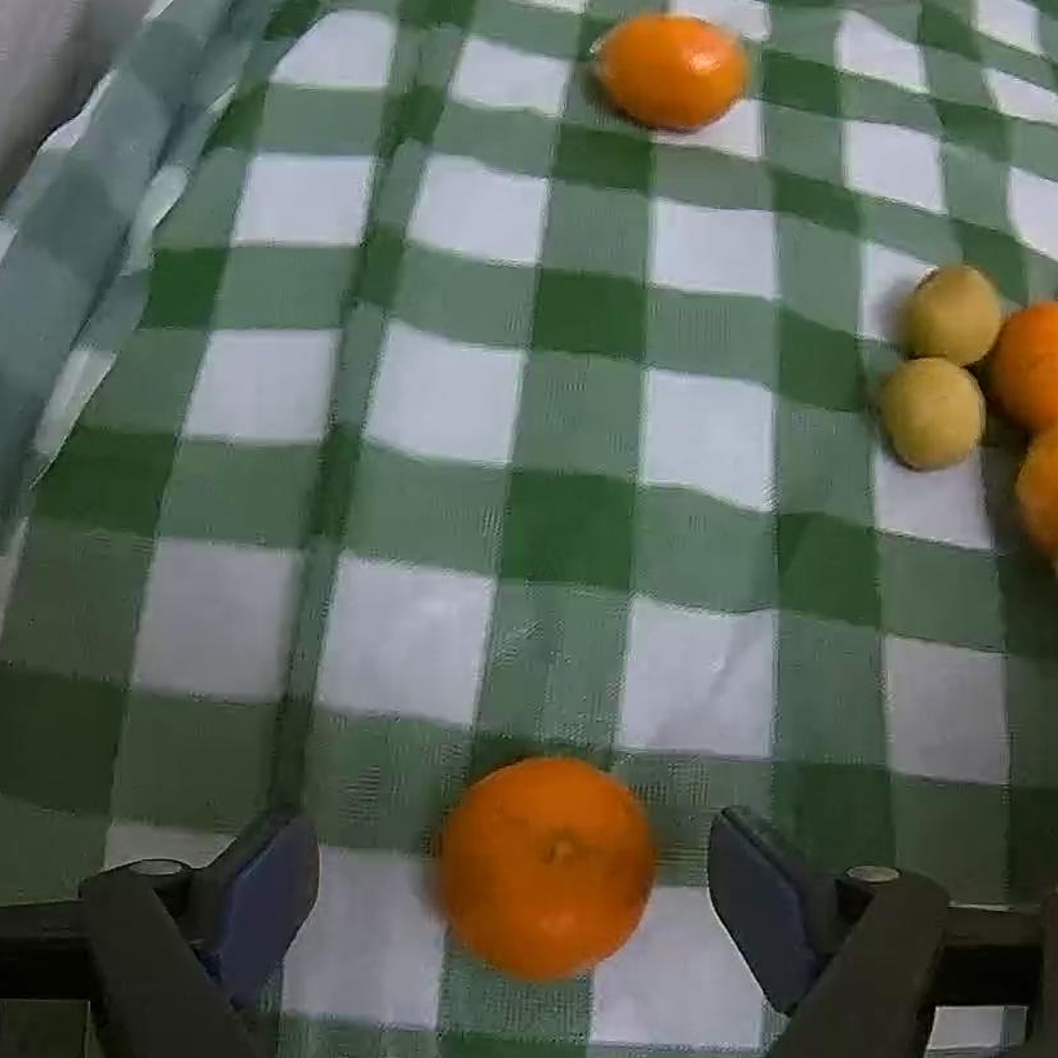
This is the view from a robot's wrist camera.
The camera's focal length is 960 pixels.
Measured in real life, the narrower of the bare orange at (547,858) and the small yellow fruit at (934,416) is the small yellow fruit.
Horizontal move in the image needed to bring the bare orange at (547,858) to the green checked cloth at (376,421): left.
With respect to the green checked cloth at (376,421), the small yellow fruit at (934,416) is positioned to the right in the frame.
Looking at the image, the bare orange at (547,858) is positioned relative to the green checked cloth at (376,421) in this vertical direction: down.
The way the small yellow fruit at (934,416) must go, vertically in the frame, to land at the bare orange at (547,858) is down.
